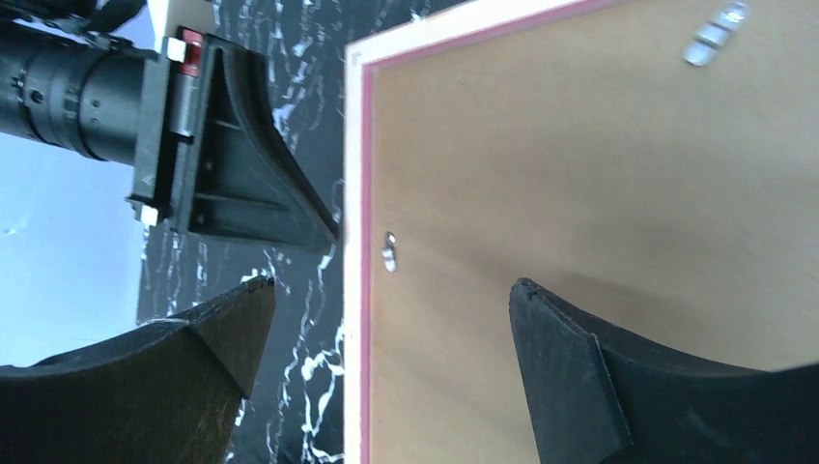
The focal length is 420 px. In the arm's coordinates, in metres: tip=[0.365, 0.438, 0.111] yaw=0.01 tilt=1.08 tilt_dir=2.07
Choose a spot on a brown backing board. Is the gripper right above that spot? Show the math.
Brown backing board: pixel (595, 168)
Where the gripper would land: (496, 272)
Error right in the picture: about 0.048 m
Error up in the picture: about 0.047 m
Picture right, in the arm's axes = (cos(yaw), sin(yaw)) = (cos(0.01), sin(0.01)) = (1.000, 0.010)
Picture up, in the arm's axes = (-sin(yaw), cos(yaw)) = (-0.010, 1.000)
Move = error right * picture right + error up * picture up = 0.048 * (1.000, 0.010) + 0.047 * (-0.010, 1.000) = (0.048, 0.047) m
Goal = tip + move = (0.365, 0.438) + (0.048, 0.047) = (0.413, 0.485) m
Distance to move = sqrt(0.048^2 + 0.047^2) = 0.067 m
Lined up (within 0.02 m)? 0.067 >= 0.02, so no
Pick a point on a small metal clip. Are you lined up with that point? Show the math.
Small metal clip: pixel (387, 251)
Where the gripper would land: (496, 272)
Error right in the picture: about -0.072 m
Error up in the picture: about 0.010 m
Picture right, in the arm's axes = (cos(yaw), sin(yaw)) = (cos(0.01), sin(0.01)) = (1.000, 0.010)
Picture up, in the arm's axes = (-sin(yaw), cos(yaw)) = (-0.010, 1.000)
Move = error right * picture right + error up * picture up = -0.072 * (1.000, 0.010) + 0.010 * (-0.010, 1.000) = (-0.072, 0.009) m
Goal = tip + move = (0.365, 0.438) + (-0.072, 0.009) = (0.293, 0.447) m
Distance to move = sqrt((-0.072)^2 + 0.009^2) = 0.073 m
Lined up (within 0.02 m)? 0.073 >= 0.02, so no
